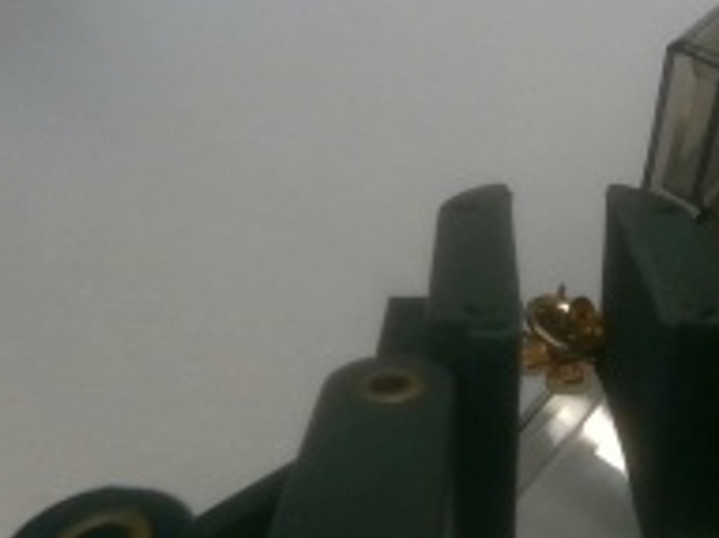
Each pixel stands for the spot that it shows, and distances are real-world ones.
The point at 144,189 is how far from the point at 336,20? Roughly is fine.
~0.10 meters
How much distance separates the camera from the point at 336,20? Roughly is fine.
It's roughly 0.31 meters from the lens.
i need the depth for the point at 144,189
Roughly is fine.
Its depth is about 0.27 meters.
What is the depth value of the point at 498,235? Roughly is fine.
0.09 meters or so.
